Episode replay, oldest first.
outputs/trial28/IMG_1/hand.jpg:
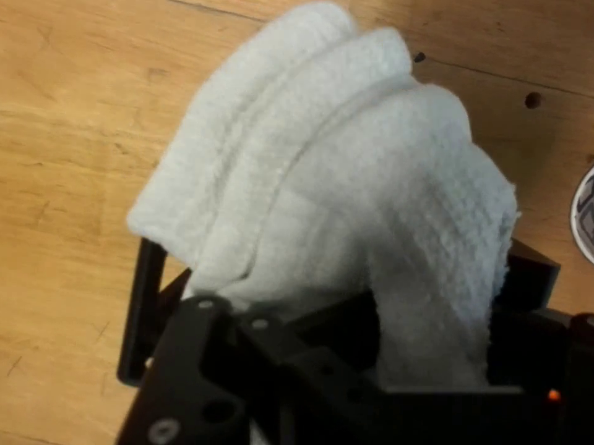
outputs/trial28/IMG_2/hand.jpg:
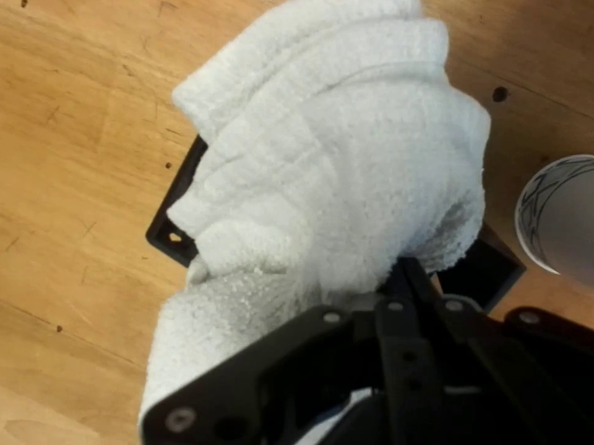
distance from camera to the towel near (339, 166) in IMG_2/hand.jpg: 6 inches
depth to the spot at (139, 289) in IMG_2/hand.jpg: 14 inches
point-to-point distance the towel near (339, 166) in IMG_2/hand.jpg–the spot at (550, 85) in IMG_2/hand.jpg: 7 inches
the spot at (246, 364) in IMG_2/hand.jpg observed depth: 4 inches
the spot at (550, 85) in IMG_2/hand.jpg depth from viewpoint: 10 inches
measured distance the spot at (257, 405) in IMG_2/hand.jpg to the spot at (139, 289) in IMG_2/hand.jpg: 11 inches
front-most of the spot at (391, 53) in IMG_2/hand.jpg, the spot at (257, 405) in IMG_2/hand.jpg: The spot at (257, 405) in IMG_2/hand.jpg
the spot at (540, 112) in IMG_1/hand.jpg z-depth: 10 inches
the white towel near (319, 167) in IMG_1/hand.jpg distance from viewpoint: 5 inches
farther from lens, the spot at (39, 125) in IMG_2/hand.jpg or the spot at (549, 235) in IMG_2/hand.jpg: The spot at (39, 125) in IMG_2/hand.jpg
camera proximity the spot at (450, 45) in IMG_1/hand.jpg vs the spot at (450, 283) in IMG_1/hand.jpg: The spot at (450, 283) in IMG_1/hand.jpg
